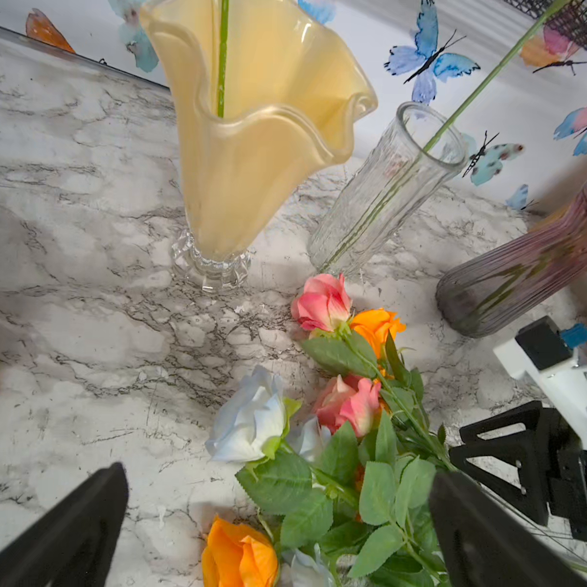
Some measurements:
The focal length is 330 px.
Along the camera's viewing axis, the yellow ruffled vase @ (297,86) is 0.251 m out.
The pink rose @ (323,304) measures 0.059 m across.
When the pale blue-white rose @ (251,417) and the pink rose @ (323,304) are compared by distance to the camera, the closer is the pale blue-white rose.
